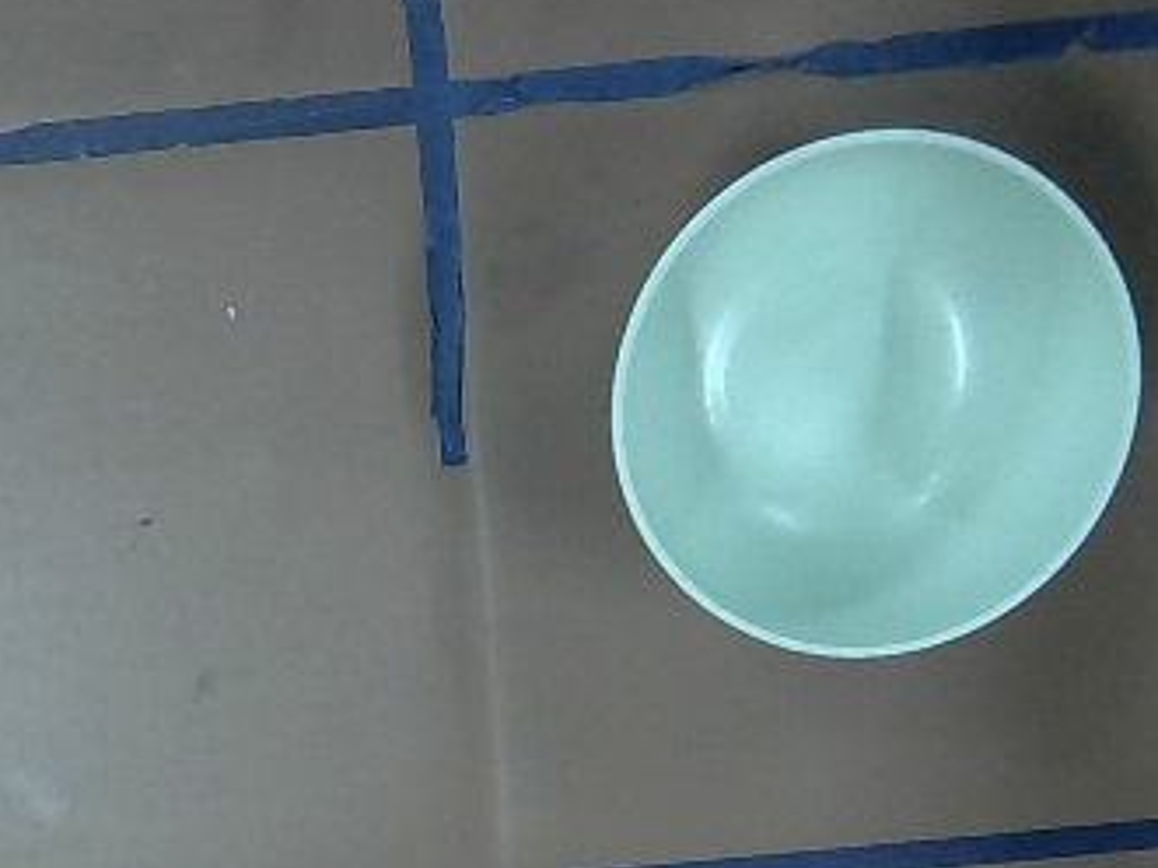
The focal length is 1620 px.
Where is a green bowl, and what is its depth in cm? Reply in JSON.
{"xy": [883, 355], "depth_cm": 46.0}
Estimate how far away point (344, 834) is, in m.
0.502
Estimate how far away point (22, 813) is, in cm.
49.9
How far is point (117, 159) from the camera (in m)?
0.445
